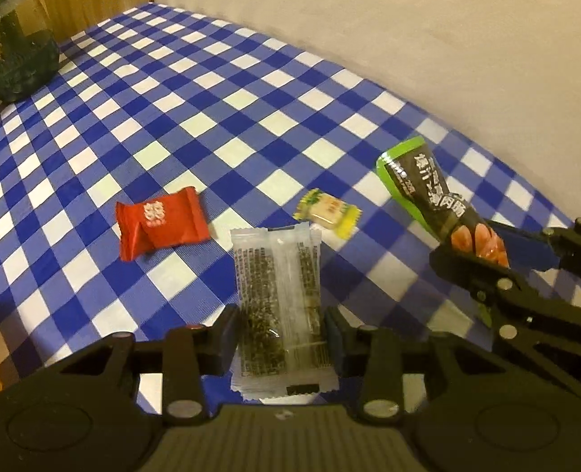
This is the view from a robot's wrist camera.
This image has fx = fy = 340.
From pixel (539,68) to the blue checked tablecloth at (184,95) it is 0.358 m.
The distance from the small yellow candy at (328,212) to pixel (421,4) is 0.226 m.
From where the picture was taken, pixel (385,68) is about 0.332 m away.
The small yellow candy at (328,212) appears at a camera distance of 0.245 m.
In camera coordinates, the blue checked tablecloth at (184,95) has a depth of 0.328 m.
The red candy at (158,226) has a depth from the camera of 0.219 m.
